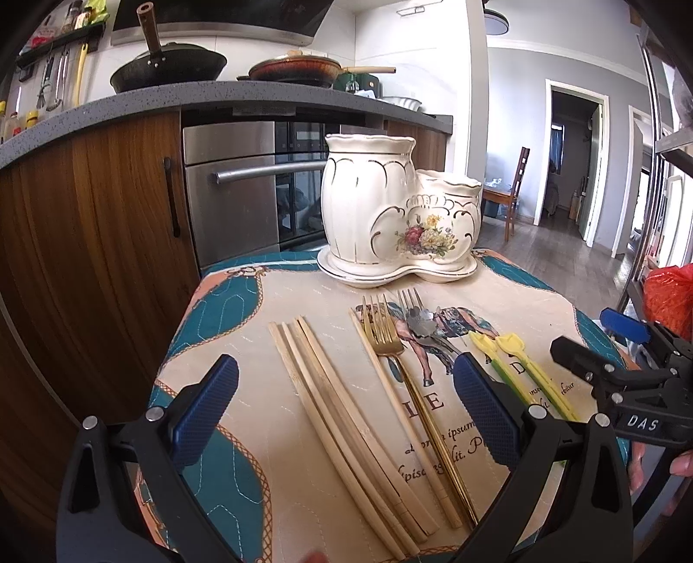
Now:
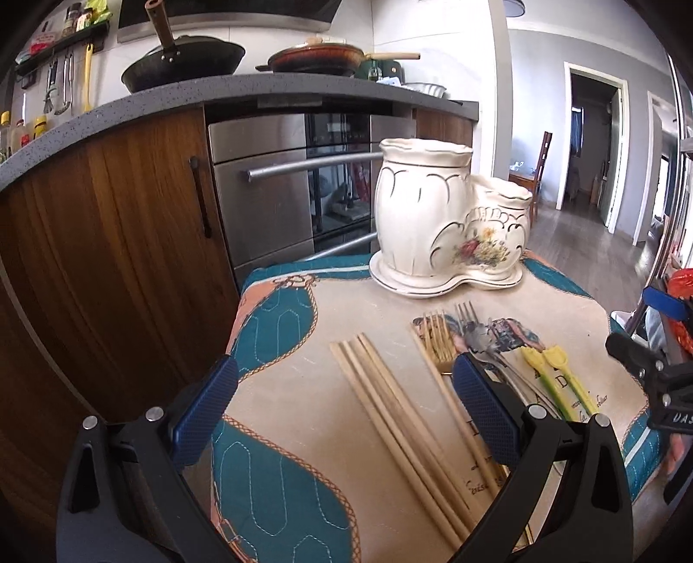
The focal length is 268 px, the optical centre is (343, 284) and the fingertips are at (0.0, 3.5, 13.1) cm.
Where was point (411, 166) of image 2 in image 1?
[351, 154]
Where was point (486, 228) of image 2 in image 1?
[430, 215]
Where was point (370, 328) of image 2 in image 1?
[313, 313]
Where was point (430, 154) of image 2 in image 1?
[368, 141]
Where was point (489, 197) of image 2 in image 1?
[434, 185]
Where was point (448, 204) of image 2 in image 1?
[386, 189]
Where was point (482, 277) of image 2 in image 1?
[431, 267]
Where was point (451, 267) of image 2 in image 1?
[395, 255]
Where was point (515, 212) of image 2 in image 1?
[461, 200]
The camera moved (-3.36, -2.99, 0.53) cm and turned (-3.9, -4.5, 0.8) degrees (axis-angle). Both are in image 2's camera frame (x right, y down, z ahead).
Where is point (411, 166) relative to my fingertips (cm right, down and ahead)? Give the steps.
Match in image 1: (351, 154)
Lens distortion: too large to triangulate
Estimated depth ≈ 19.5 cm
Right of the camera ≈ 5.5 cm
Down from the camera ≈ -9.5 cm
Offset = (right, down, depth) − fingertips = (5.5, -9.5, 19.5) − (0.0, 3.5, 13.1) = (5.5, -13.0, 6.4) cm
If I closed now, would that point be between the fingertips? no
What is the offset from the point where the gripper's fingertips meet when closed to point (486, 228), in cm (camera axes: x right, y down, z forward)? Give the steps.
Match in image 1: (430, 215)
Lens distortion: too large to triangulate
Estimated depth ≈ 22.2 cm
Right of the camera ≈ 13.4 cm
Down from the camera ≈ -5.2 cm
Offset = (right, down, depth) − fingertips = (13.4, -5.2, 22.2) − (0.0, 3.5, 13.1) = (13.4, -8.7, 9.1) cm
If I closed now, would that point be between the fingertips? no
